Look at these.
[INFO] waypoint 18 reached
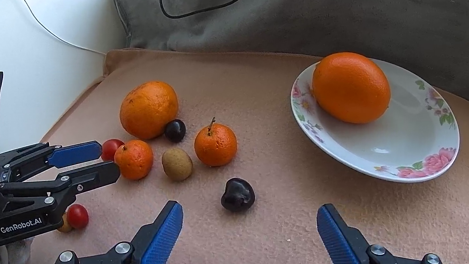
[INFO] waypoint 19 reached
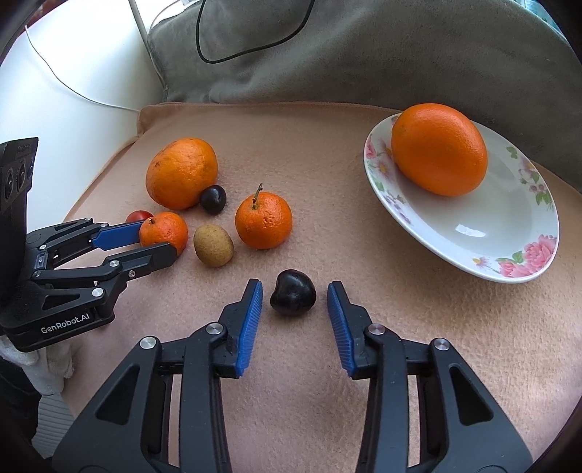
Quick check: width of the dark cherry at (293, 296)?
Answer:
roughly 2.3cm
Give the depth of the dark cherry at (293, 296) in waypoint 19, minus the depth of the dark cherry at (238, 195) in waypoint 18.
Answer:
-3.8cm
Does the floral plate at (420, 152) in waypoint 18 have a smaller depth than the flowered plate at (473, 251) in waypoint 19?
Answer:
no
